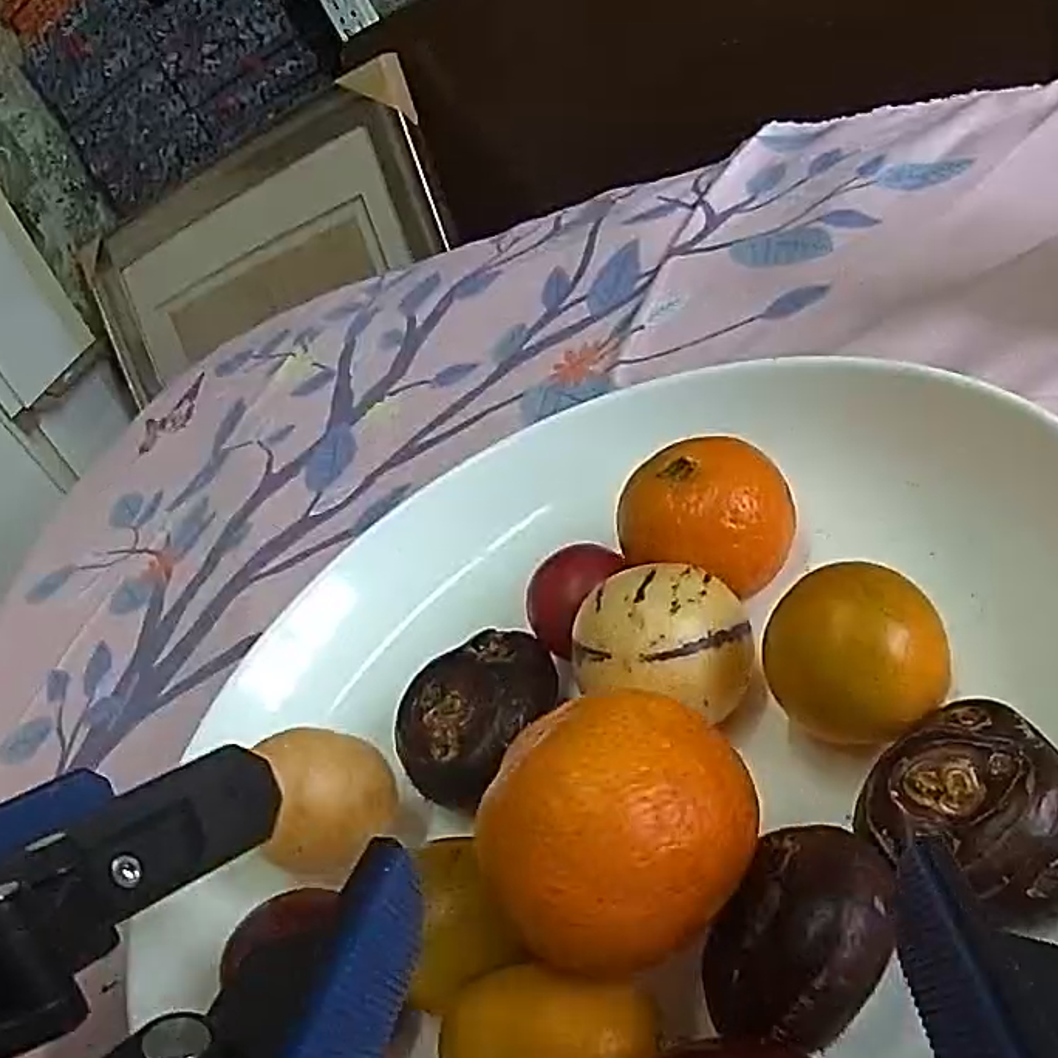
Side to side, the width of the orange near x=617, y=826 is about 4.6 centimetres.
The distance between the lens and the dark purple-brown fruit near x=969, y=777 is 16.0 centimetres.
